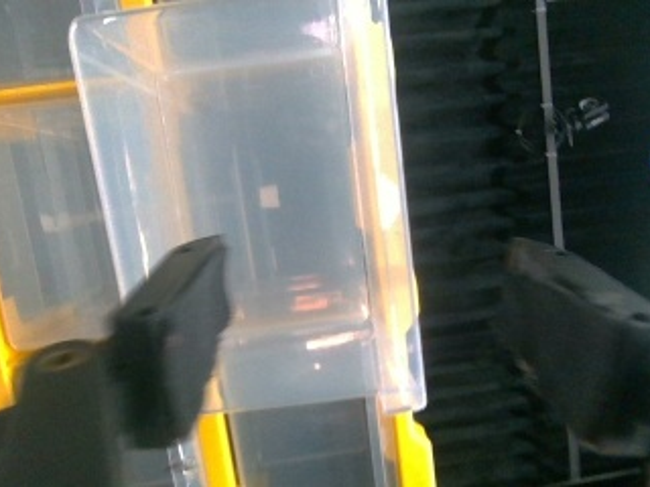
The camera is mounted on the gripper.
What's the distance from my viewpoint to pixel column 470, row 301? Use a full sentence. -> Pixel column 470, row 301 lies at roughly 2.313 metres from the camera.
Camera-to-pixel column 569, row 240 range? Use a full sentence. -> The depth at pixel column 569, row 240 is 2.358 metres.
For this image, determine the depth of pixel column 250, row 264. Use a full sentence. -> The range from the camera to pixel column 250, row 264 is 0.206 metres.
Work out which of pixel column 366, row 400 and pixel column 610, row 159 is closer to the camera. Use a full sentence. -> Between pixel column 366, row 400 and pixel column 610, row 159, the one more in the foreground is pixel column 366, row 400.
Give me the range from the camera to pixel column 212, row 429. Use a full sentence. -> Relative to the camera, pixel column 212, row 429 sits at a depth of 0.216 metres.
